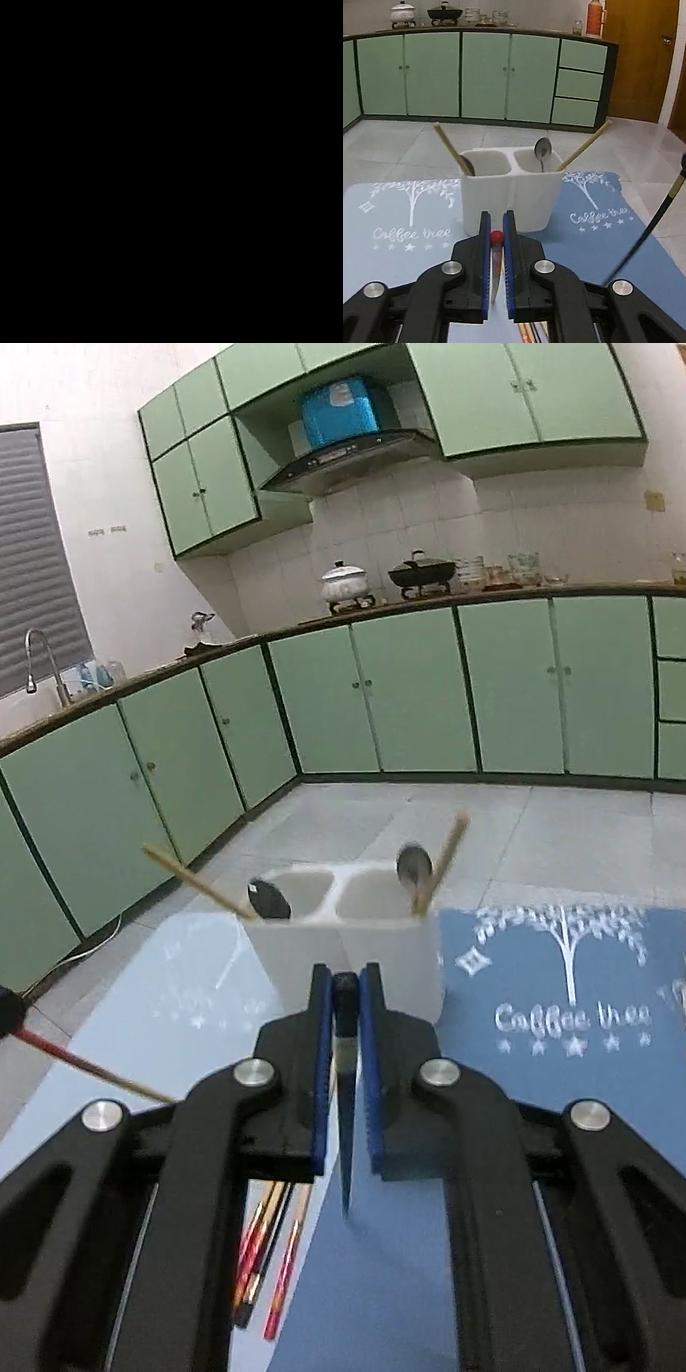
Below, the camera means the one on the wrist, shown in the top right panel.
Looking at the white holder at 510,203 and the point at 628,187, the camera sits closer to the white holder at 510,203.
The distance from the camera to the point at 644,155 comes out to 184 cm.
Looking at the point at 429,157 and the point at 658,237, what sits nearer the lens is the point at 658,237.
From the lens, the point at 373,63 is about 170 cm away.
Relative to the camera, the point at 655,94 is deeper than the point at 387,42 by 78 cm.
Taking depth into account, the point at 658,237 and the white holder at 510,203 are 109 cm apart.
